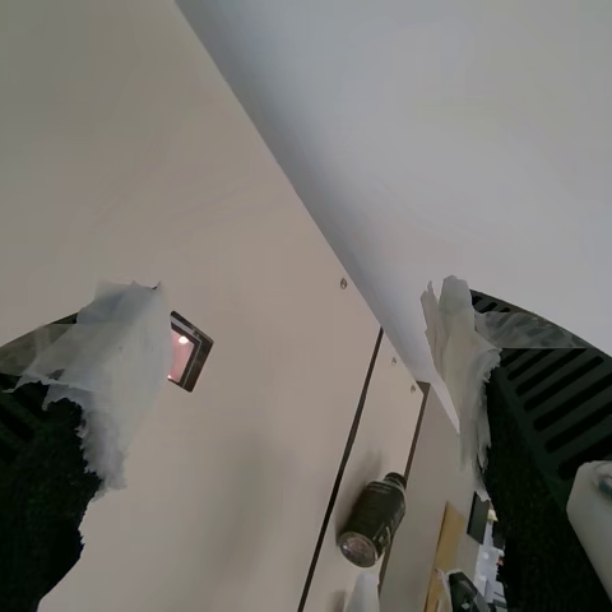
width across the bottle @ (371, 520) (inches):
3.1
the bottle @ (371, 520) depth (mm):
748
